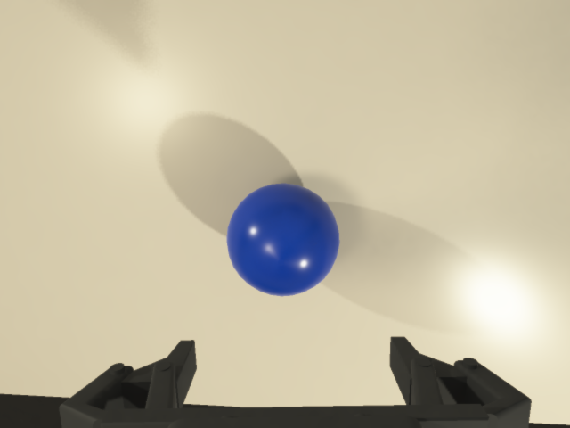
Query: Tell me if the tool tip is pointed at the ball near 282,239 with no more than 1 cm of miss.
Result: No
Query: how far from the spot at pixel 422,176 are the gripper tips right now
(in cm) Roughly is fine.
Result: 16
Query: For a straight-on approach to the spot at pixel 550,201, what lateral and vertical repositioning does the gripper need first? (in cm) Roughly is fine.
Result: right: 17 and up: 4
